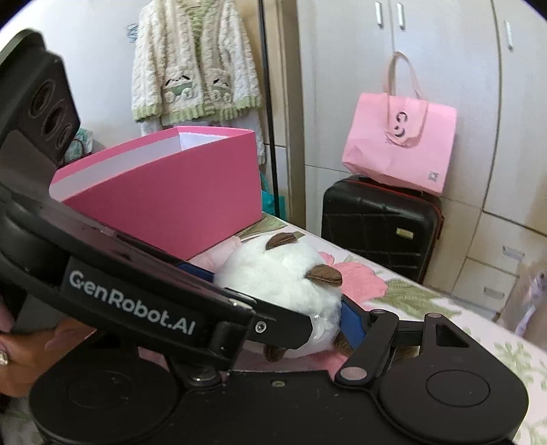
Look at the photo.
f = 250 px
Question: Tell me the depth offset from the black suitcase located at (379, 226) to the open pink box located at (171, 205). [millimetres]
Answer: -442 mm.

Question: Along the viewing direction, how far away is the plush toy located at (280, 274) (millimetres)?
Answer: 118 mm.

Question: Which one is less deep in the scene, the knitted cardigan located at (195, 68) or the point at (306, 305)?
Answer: The point at (306, 305).

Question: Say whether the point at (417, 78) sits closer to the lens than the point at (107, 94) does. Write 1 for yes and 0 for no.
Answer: 1

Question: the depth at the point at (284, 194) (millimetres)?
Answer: 1276 mm.

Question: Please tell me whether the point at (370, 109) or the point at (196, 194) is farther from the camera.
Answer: The point at (370, 109).

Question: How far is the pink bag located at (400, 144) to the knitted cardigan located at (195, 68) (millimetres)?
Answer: 802 mm.

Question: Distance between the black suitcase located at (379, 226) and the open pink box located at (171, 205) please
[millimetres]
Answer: 581 mm.

